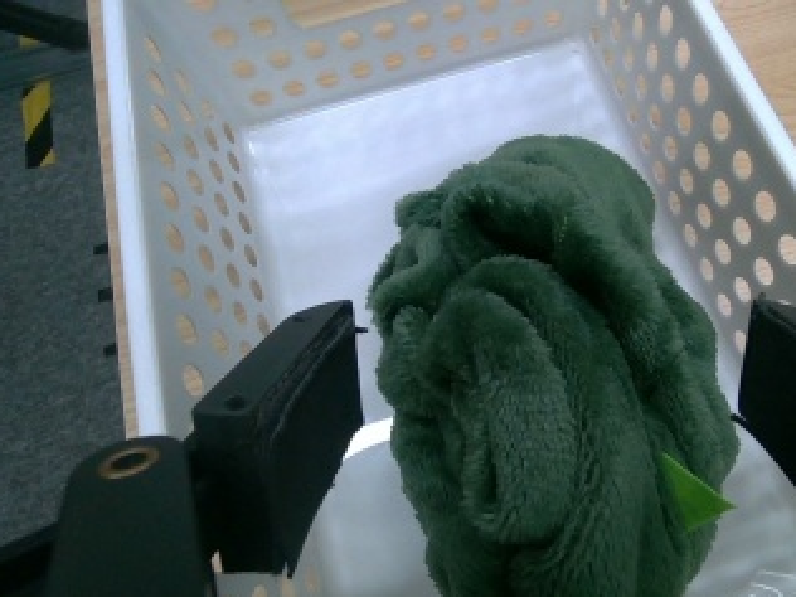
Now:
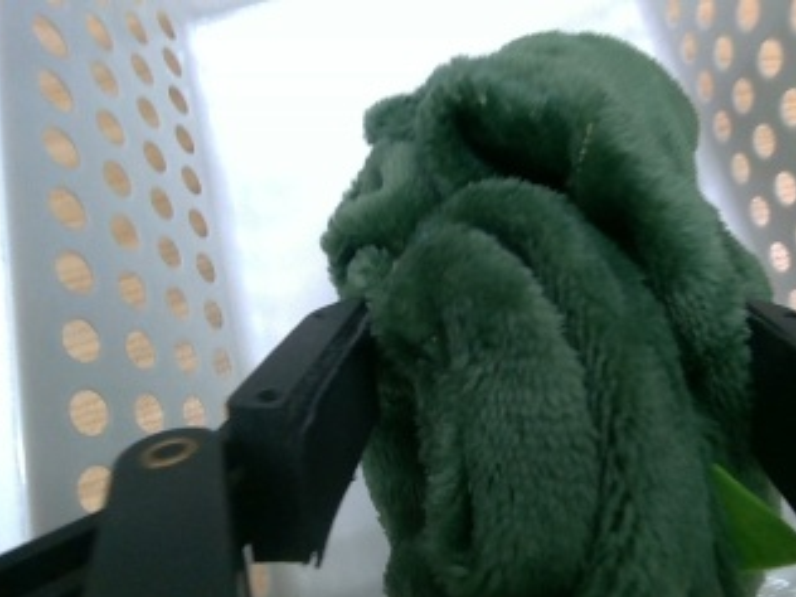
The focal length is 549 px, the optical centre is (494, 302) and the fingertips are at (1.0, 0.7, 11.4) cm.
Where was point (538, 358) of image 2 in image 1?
[536, 374]
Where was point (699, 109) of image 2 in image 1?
[654, 190]
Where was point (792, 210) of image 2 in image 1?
[728, 268]
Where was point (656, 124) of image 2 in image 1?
[619, 205]
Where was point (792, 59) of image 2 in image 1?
[716, 158]
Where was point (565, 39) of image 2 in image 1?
[547, 142]
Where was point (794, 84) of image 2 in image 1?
[719, 176]
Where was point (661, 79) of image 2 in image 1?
[623, 169]
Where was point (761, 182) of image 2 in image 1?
[706, 246]
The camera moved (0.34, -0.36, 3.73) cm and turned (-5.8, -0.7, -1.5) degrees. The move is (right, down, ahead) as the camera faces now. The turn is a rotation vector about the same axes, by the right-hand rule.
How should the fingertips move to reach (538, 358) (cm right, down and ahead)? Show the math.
Match in image 1: (536, 374)
Lens distortion: small
Without the rotation = (536, 374) rotated by (5.8, 0.7, 1.5) degrees = (541, 319)
Parallax in y = 319 - 358 = -39 px
Pixels from centre = 319 - 302 = 17 px
Depth = (focal length * move down - pixels from centre * move ahead) / parallax = (549 * (-0.36) - 17 * 3.73) / (-39) = (-197.64 - 63.41) / (-39) = -261.05 / (-39) = 6.7 cm
Right of the camera = (x - centre x) * depth / focal length = (538 - 494) * 6.7 / 549 = 0.5 cm
Down from the camera = (y - centre y) * depth / focal length = (358 - 302) * 6.7 / 549 = 0.7 cm
Offset = (right, down, depth) - fingertips = (0.5, 0.7, 6.7) - (1.0, 0.7, 11.4) = (-0.5, 0.0, -4.7) cm
If I closed now, would that point be between the fingertips? maybe
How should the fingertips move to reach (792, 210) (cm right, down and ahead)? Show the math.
Match in image 1: (728, 268)
Lens distortion: small
Without the rotation = (728, 268) rotated by (5.8, 0.7, 1.5) degrees = (740, 218)
Parallax in x = 740 - 792 = -52 px
Pixels from centre = 740 - 494 = 246 px
Depth = (focal length * move right - pixels from centre * move ahead) / parallax = (549 * 0.34 - 246 * 3.73) / (-52) = (186.66 - 917.58) / (-52) = -730.92 / (-52) = 14.1 cm
Right of the camera = (x - centre x) * depth / focal length = (792 - 494) * 14.1 / 549 = 7.7 cm
Down from the camera = (y - centre y) * depth / focal length = (210 - 302) * 14.1 / 549 = -2.4 cm
Offset = (right, down, depth) - fingertips = (7.7, -2.4, 14.1) - (1.0, 0.7, 11.4) = (6.7, -3.1, 2.7) cm
If I closed now, would that point be between the fingertips? no
